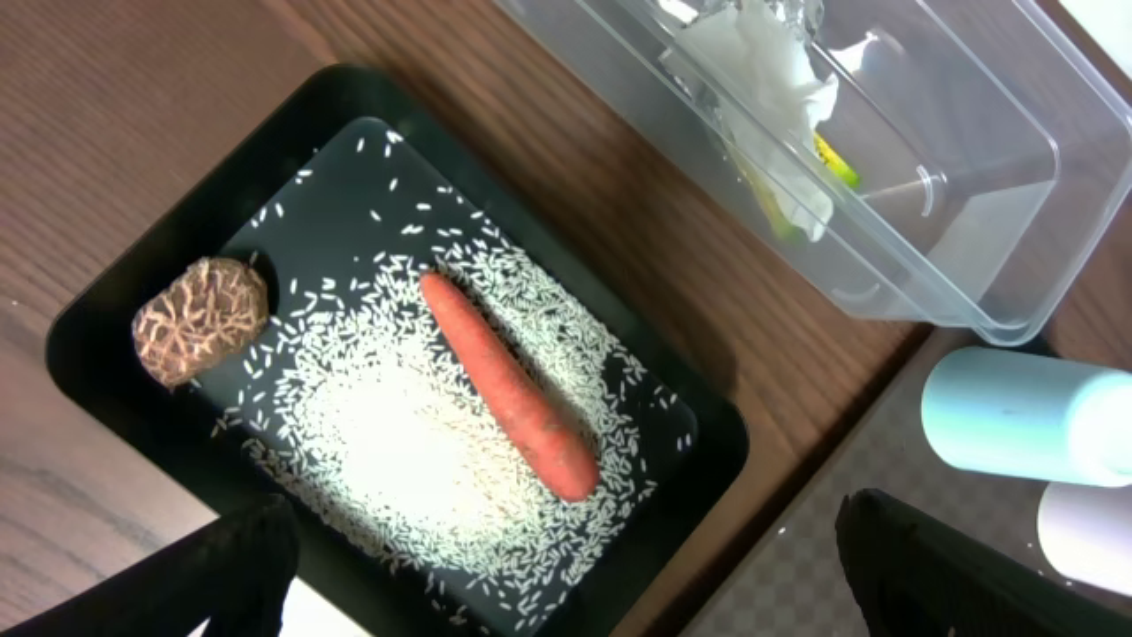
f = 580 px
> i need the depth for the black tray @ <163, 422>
266 mm
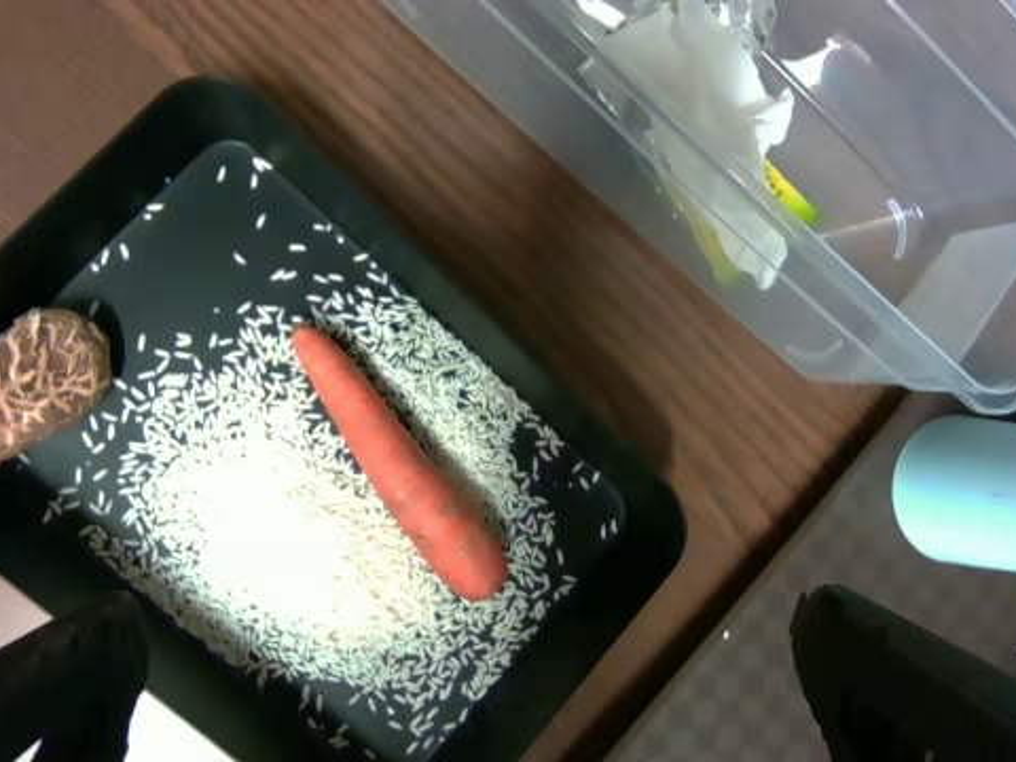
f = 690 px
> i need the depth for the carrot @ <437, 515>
277 mm
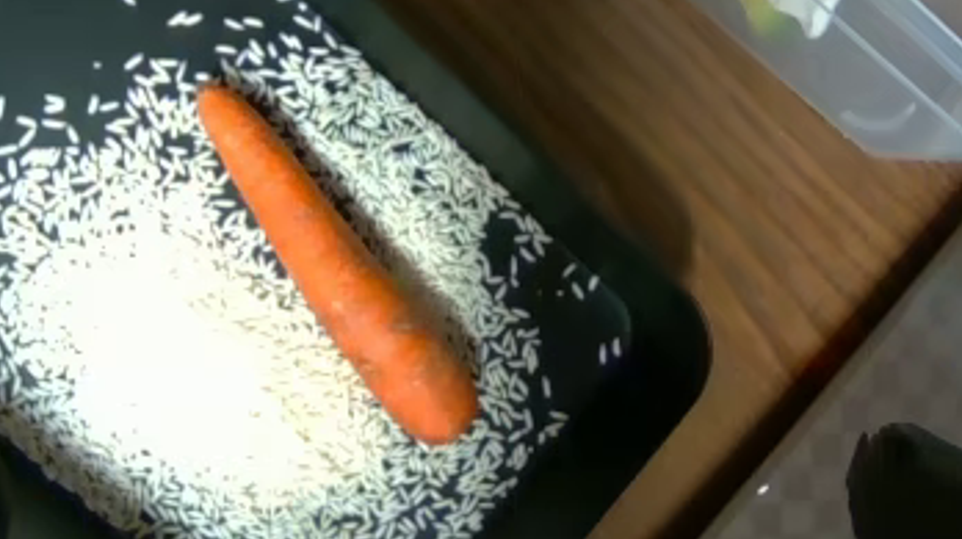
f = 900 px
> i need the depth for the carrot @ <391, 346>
277 mm
